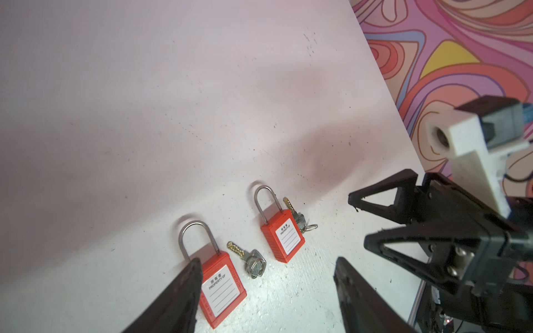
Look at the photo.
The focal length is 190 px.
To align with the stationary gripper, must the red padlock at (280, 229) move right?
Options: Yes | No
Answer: No
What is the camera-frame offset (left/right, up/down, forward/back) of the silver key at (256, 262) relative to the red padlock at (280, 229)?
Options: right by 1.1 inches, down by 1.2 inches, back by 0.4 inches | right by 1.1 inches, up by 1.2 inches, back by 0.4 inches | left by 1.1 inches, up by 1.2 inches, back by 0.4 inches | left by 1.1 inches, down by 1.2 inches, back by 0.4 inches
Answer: left by 1.1 inches, down by 1.2 inches, back by 0.4 inches
